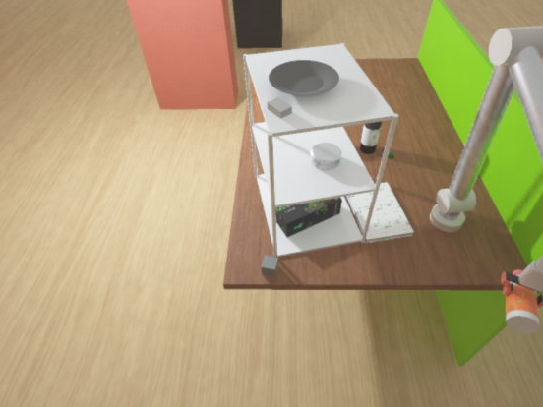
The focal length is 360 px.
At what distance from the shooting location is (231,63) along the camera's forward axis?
2532mm

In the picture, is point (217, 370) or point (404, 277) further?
point (217, 370)

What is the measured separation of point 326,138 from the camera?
1.069m

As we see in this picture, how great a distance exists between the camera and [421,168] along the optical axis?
1.303 meters

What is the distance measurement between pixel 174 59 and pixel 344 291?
1874 mm

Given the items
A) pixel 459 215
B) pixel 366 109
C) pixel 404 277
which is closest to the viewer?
pixel 366 109

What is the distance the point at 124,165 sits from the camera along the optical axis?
2.329 m

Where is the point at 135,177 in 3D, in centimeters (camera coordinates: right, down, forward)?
(-84.9, -16.4, 225.2)

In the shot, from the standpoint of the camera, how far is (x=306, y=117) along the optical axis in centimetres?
76.2

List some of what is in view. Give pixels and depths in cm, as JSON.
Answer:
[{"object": "can", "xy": [326, 155], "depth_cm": 96.3}, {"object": "block", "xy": [279, 107], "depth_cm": 76.0}, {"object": "plate", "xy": [303, 78], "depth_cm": 86.4}, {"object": "box", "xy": [306, 214], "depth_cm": 107.3}]

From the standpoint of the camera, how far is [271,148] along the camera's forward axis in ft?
2.469

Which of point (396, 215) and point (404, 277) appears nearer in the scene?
point (404, 277)

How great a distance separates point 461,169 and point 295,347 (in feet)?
3.227

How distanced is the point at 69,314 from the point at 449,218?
1639 mm

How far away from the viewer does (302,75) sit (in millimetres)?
873

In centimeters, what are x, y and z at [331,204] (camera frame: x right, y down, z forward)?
(18.3, 0.4, 109.9)

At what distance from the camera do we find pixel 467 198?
1032 millimetres

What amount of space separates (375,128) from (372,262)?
0.504 m
